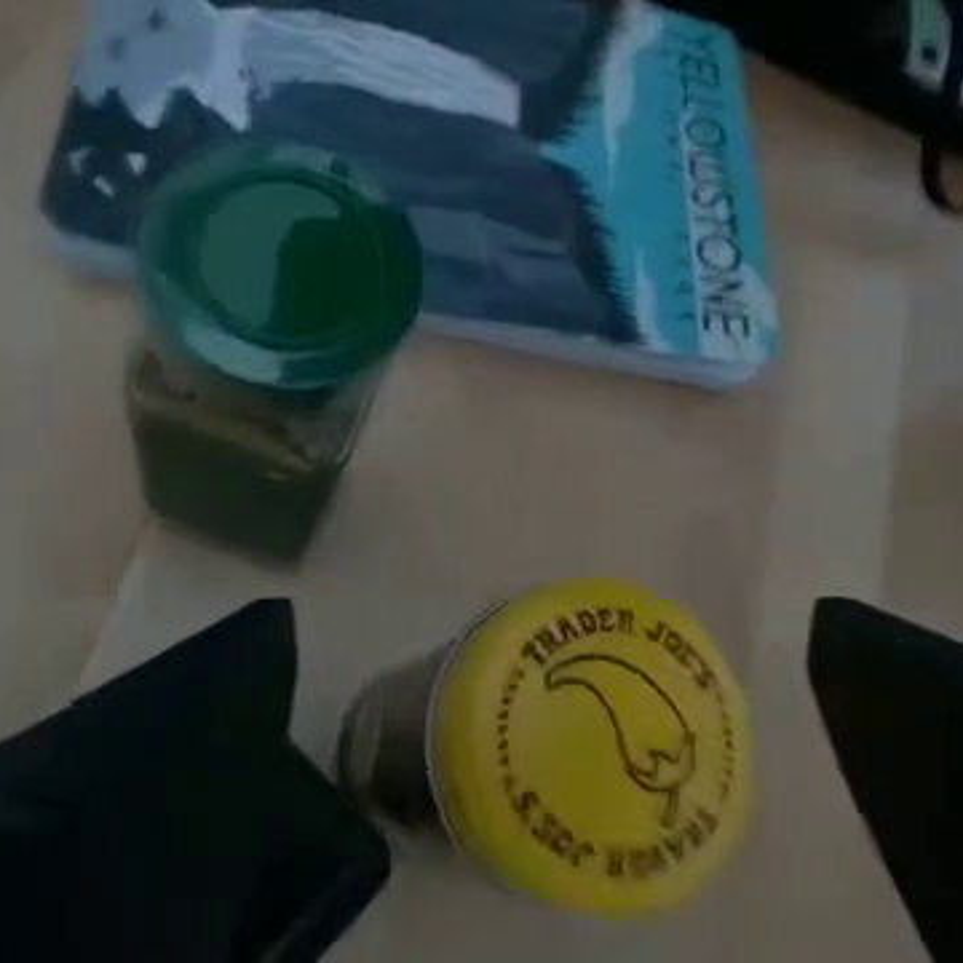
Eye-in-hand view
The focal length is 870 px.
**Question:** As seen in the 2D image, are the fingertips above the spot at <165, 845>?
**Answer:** Yes.

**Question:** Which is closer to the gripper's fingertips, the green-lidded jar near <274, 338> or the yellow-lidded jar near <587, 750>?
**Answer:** The yellow-lidded jar.

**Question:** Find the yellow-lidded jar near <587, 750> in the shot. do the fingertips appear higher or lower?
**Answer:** Higher.

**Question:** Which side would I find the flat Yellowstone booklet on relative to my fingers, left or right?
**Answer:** Left.

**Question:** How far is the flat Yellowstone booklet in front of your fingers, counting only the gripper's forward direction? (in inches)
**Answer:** 7.8 inches.

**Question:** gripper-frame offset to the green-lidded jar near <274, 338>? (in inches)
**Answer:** Left by 1.6 inches / up by 1.2 inches / forward by 1.4 inches.

